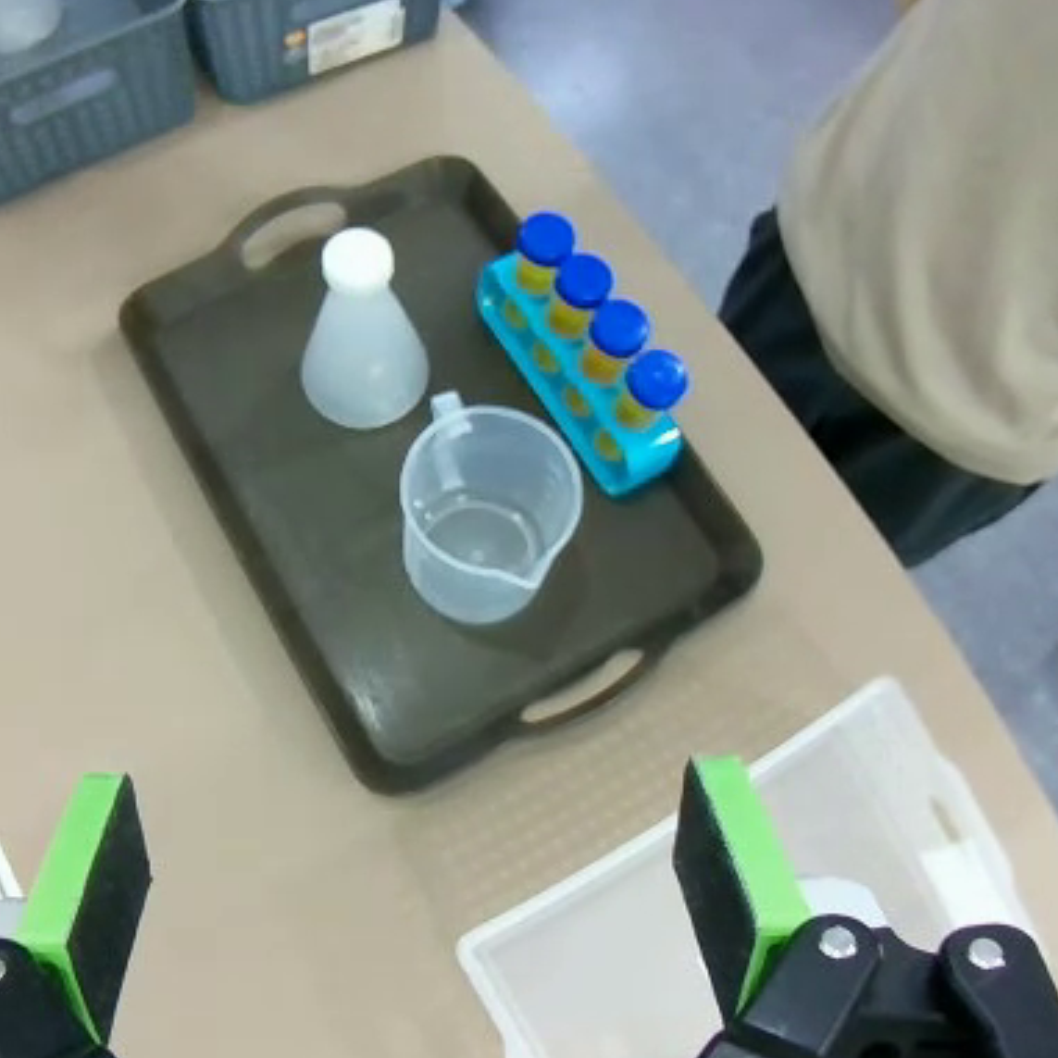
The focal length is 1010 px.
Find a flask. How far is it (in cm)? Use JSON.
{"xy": [359, 334], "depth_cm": 58.7}
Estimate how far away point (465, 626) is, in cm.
61.3
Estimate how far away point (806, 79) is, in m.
2.042
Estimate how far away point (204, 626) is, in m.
0.617
